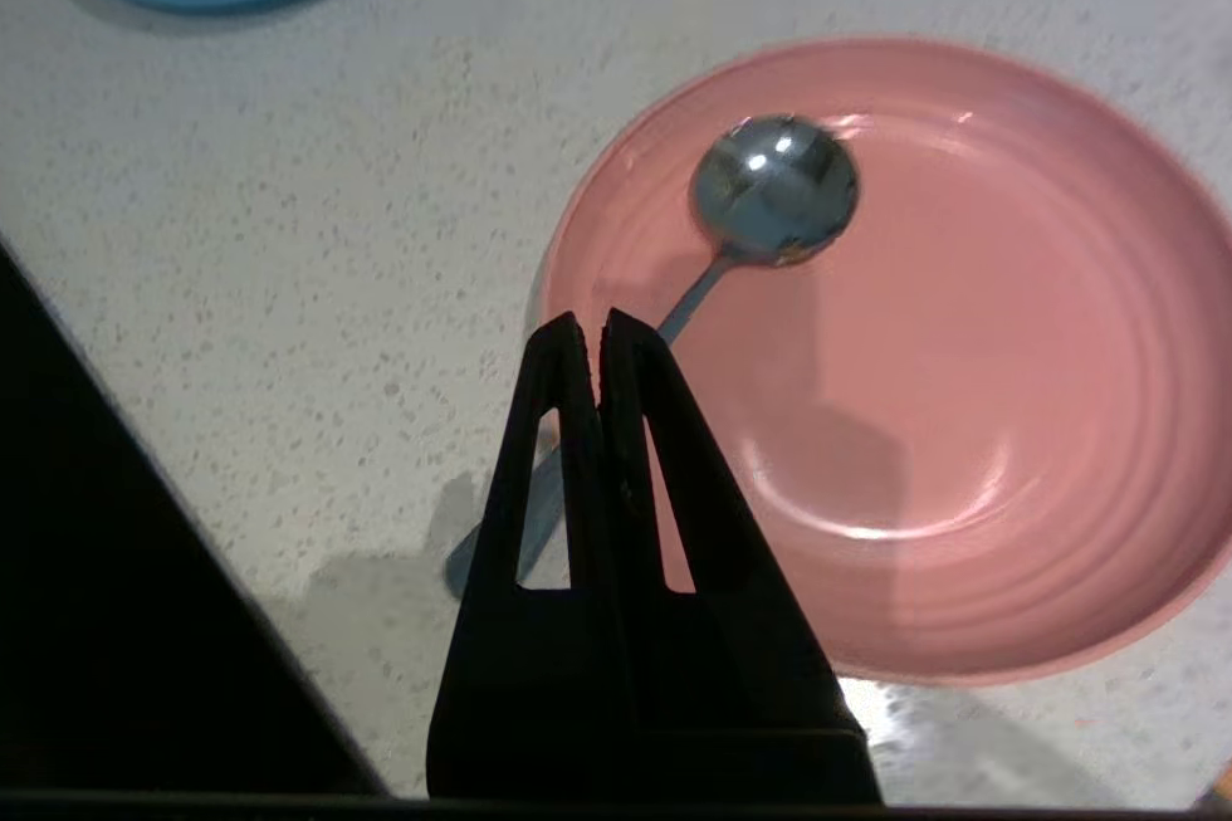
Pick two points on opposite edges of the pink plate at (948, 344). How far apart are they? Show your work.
Physical span: about 19.0 cm
Opposite edges: (714, 72), (1177, 610)
Apparent span = sqrt((1177 - 714)^2 + (610 - 72)^2) = 710 px
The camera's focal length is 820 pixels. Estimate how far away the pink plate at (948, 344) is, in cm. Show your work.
Depth = focal length * physical span / apparent span = 820 * 19.0 / 710 = 21.9 cm
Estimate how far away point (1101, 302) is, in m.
0.231
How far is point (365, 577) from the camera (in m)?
0.243
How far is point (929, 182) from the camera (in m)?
0.248
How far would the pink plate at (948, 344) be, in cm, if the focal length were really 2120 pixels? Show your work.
Depth = focal length * physical span / apparent span = 2120 * 19.0 / 710 = 56.7 cm
